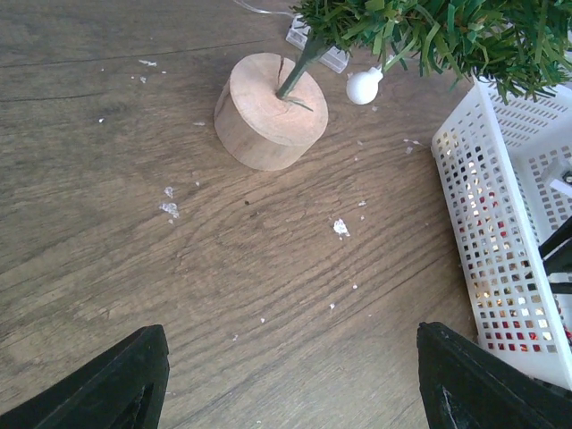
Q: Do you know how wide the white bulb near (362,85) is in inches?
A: 0.6
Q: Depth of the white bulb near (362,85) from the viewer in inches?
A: 6.7
